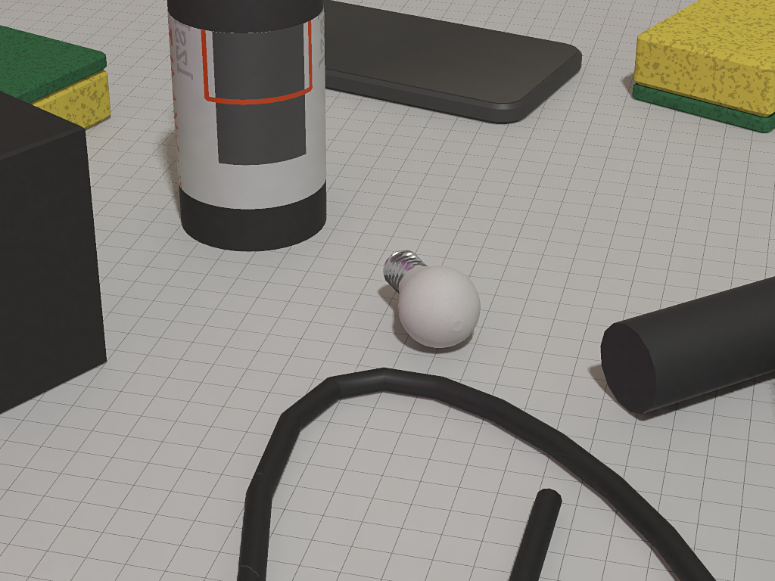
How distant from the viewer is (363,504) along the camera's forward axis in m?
0.395

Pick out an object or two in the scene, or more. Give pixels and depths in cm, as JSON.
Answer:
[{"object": "phone", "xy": [441, 63], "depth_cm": 63.0}]

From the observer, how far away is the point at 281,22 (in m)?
0.476

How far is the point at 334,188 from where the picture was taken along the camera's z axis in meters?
0.550

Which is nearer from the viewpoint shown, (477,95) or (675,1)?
(477,95)

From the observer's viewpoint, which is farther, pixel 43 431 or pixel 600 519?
pixel 43 431

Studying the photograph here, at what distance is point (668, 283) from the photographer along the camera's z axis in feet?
1.619

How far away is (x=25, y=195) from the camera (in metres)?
0.409

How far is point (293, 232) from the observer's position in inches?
20.14

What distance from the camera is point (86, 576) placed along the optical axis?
370 mm

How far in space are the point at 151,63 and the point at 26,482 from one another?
0.937 ft

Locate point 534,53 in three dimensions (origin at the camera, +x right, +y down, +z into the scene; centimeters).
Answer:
(5.8, -9.4, 64.0)

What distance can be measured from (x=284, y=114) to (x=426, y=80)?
135 millimetres

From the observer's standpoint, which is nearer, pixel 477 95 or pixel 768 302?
pixel 768 302

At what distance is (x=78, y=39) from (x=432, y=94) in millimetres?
164

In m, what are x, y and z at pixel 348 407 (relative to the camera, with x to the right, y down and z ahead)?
(-0.010, 0.031, 0.433)

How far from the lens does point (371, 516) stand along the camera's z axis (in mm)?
391

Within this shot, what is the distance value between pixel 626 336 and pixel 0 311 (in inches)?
6.40
